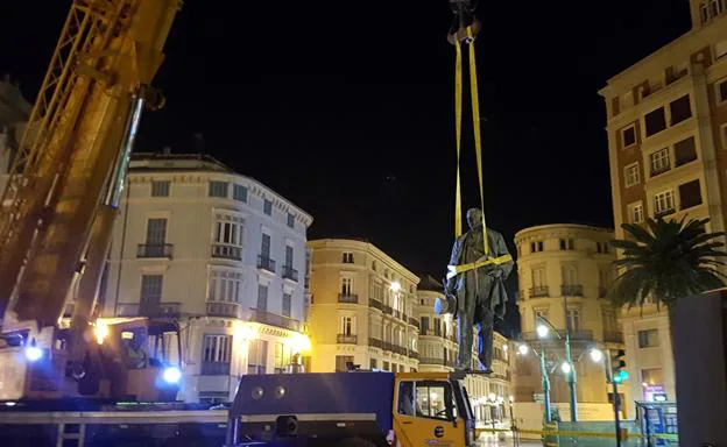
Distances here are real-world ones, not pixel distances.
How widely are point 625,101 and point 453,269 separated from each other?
4168 centimetres

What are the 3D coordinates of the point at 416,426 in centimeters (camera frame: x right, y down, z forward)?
(90, 344, 1177)

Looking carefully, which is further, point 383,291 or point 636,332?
point 383,291

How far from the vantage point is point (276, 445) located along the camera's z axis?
1195 centimetres

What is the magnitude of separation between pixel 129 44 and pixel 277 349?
128ft

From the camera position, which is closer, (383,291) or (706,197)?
(706,197)

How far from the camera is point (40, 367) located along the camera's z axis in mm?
15914

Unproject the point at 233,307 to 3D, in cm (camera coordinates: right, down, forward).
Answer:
(-912, 593, 4881)

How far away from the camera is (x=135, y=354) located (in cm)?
1841

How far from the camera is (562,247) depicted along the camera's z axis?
218 ft

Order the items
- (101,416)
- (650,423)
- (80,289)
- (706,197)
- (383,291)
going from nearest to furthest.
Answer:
(101,416) < (80,289) < (650,423) < (706,197) < (383,291)

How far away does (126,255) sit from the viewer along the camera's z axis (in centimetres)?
4984

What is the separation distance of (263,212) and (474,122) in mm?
43472

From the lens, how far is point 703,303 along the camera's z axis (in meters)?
4.59

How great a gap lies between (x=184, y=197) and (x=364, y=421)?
4088 cm

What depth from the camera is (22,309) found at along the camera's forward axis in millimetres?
16609

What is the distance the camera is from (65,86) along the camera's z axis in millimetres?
17969

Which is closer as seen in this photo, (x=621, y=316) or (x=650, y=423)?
(x=650, y=423)

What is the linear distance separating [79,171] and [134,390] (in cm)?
573

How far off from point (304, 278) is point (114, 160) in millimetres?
43147

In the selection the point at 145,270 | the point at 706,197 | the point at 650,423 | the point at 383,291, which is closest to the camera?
the point at 650,423

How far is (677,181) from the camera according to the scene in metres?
43.4

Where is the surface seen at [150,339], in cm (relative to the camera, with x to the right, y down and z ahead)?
(-598, 326, 1956)
